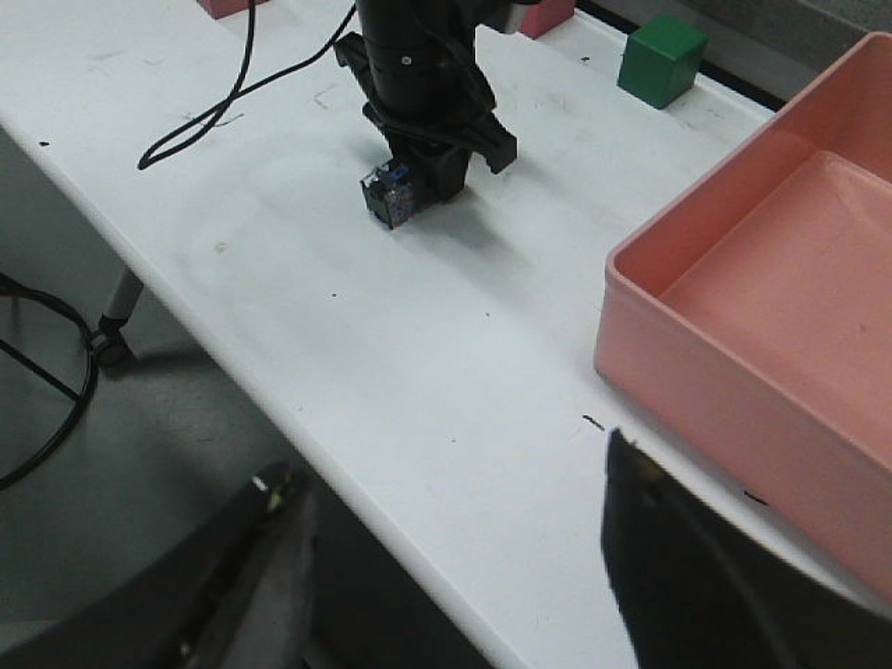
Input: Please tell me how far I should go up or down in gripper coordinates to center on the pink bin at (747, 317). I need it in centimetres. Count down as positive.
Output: 8.9
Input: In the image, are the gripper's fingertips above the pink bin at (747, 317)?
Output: no
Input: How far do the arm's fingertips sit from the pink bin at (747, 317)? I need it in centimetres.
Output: 39.8
